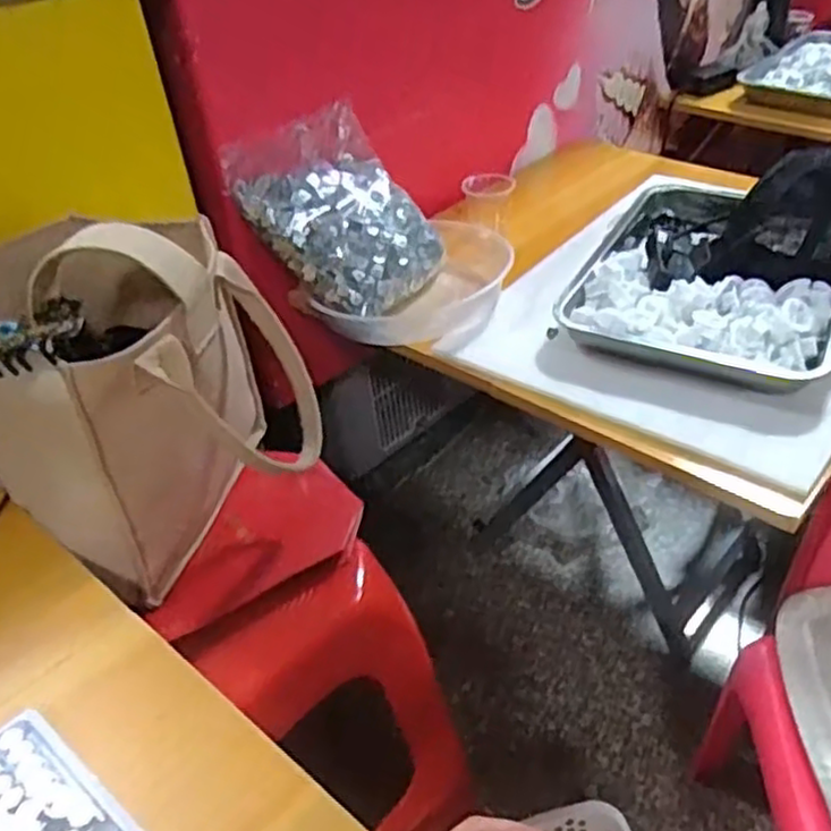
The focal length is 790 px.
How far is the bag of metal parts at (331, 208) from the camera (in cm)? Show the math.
Edge pixels: (272, 131), (396, 311)
Real size ~ 23.4 cm
Size in the image = sqrt((396 - 272)**2 + (311 - 131)**2) = 219 px
Distance from the camera = focal length * real size / size in the image = 790 * 23.4 / 219 = 84.4 cm
